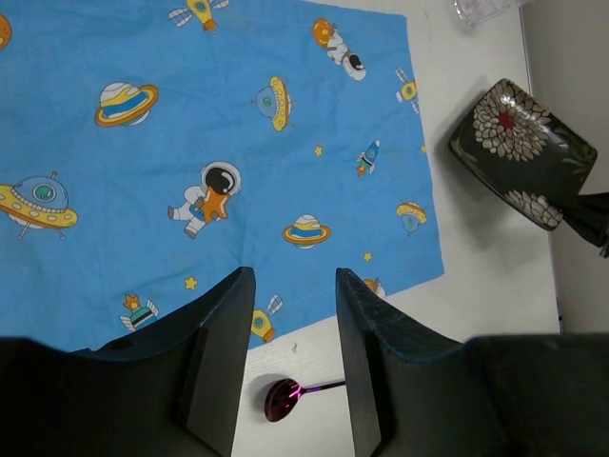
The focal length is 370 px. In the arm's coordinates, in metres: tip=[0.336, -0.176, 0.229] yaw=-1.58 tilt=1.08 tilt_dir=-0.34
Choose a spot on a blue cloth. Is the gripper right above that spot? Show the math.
Blue cloth: pixel (186, 143)
Spot straight below the gripper: (175, 273)
Offset right in the picture ≈ 0.006 m
Offset up in the picture ≈ 0.118 m
Picture right, in the arm's axes = (cos(yaw), sin(yaw)) = (cos(-1.58), sin(-1.58)) = (-0.009, -1.000)
Picture up, in the arm's axes = (-sin(yaw), cos(yaw)) = (1.000, -0.009)
Move = offset right × picture right + offset up × picture up = 0.006 × (-0.009, -1.000) + 0.118 × (1.000, -0.009) = (0.118, -0.007) m
New position = tip + move = (0.336, -0.176) + (0.118, -0.007) = (0.454, -0.183) m
Distance to move = √(0.118² + (-0.007)²) = 0.118 m
Lined up (within 0.02 m)? 0.118 ≥ 0.02, so no
